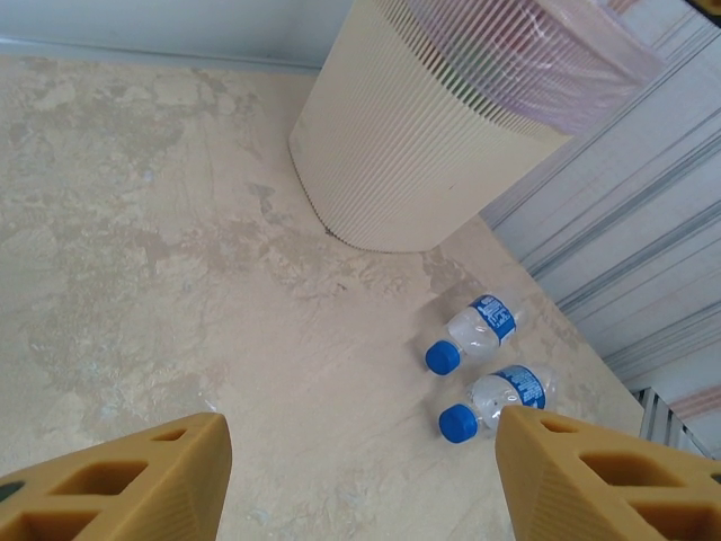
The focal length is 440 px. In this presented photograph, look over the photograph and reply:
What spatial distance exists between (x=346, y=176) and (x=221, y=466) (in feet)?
1.236

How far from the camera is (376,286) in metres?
0.476

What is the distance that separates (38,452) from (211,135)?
0.338 m

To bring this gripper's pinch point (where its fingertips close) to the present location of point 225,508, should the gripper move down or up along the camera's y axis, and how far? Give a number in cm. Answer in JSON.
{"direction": "down", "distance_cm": 11.7}

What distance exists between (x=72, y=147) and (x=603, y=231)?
700mm

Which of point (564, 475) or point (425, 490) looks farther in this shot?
point (425, 490)

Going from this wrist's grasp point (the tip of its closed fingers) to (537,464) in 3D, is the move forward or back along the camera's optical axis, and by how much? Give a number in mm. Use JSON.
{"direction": "back", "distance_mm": 20}

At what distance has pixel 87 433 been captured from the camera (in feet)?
0.841

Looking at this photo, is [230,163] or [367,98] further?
[230,163]

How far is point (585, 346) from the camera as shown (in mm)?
658

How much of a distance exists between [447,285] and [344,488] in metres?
0.296

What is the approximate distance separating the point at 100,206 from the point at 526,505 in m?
0.370

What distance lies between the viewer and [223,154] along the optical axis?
1.526 feet

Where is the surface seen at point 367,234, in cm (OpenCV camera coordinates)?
(1.3, -3.6, 48.5)

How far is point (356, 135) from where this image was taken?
0.414 metres

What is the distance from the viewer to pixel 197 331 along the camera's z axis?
33.3cm

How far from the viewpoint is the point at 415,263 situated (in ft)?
1.776

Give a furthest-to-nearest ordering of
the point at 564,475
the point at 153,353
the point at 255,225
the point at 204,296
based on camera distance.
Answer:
the point at 255,225
the point at 204,296
the point at 153,353
the point at 564,475

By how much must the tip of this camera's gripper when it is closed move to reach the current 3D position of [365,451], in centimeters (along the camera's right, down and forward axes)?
(0.7, 11.3, 25.8)

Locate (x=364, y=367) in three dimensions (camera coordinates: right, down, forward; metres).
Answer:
(0.008, 0.092, 0.402)

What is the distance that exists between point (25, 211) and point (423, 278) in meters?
0.390

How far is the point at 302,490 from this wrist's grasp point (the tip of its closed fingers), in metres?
0.248

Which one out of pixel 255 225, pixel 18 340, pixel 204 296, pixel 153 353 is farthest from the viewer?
pixel 255 225

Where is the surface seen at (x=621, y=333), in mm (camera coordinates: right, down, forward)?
(428, 106, 703)

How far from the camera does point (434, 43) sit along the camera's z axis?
1.112 ft

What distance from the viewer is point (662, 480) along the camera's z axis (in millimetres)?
64

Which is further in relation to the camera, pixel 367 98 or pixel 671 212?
pixel 671 212
